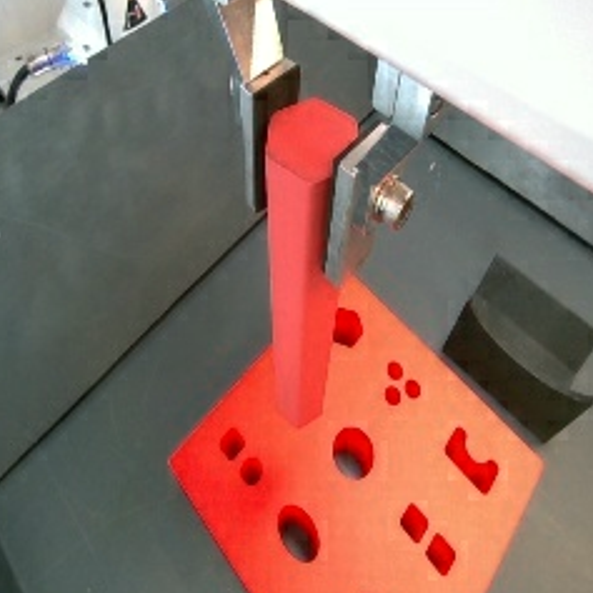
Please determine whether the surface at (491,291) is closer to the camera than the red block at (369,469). nope
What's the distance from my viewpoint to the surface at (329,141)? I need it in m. around 0.134 m
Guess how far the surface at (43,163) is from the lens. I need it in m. around 0.363 m
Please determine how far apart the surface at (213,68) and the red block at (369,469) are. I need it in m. around 0.372 m
